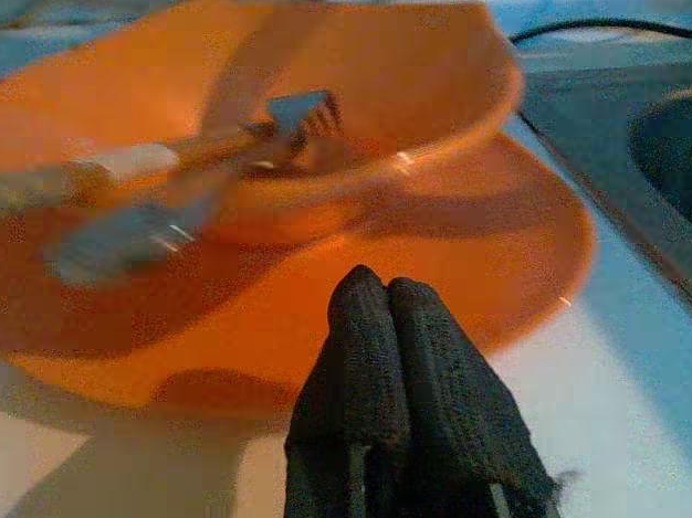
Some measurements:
Input: What's nearer the camera in this picture, the surface at (576, 129) or the surface at (280, 318)?
Output: surface at (280, 318)
Input: Check: the surface at (417, 393) nearer than 100 millimetres to camera? Return a boolean.
Output: true
Input: how far away is the orange plate at pixel (488, 272) from the camera in this shot
Report lengths in millimetres. Just the number.
Output: 155
Input: What's the length of the vector from the surface at (642, 90) to the orange plate at pixel (488, 272) (millimetres)? Just the number.
Output: 223
Input: Under 310 millimetres from the camera, the fork at pixel (294, 112)? Return a boolean.
Output: true
Input: Answer this for the image: the surface at (60, 176) closer to the camera than the surface at (305, 445)? Return a boolean.
Output: false
Input: Which is the more distant of the surface at (642, 90) and the surface at (241, 361)?
Output: surface at (642, 90)
